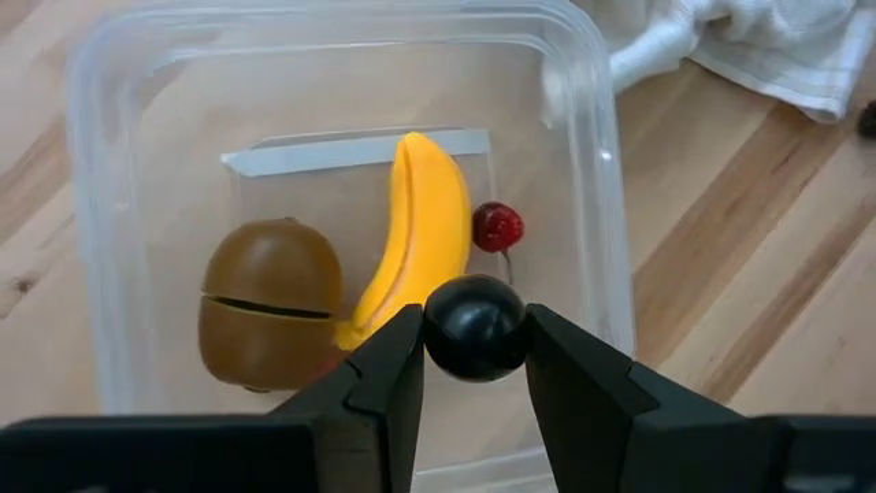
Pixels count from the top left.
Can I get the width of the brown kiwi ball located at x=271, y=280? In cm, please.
4.9 cm
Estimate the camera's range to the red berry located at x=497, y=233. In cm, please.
19.9 cm
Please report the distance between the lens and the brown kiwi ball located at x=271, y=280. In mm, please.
161 mm
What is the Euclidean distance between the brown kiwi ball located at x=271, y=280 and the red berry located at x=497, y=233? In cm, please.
9.7 cm
